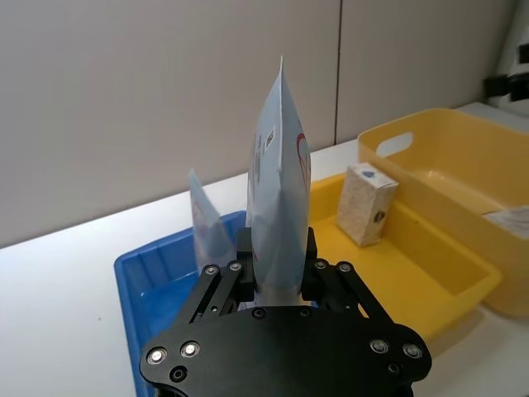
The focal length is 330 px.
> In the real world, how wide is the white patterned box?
Around 6.8 centimetres.
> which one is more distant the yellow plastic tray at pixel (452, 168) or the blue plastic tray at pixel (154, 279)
The yellow plastic tray.
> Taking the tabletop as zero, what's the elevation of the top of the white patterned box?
Around 11.3 centimetres.
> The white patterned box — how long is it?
Around 10.5 centimetres.
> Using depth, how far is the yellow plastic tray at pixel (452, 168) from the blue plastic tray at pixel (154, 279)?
Around 51.8 centimetres.
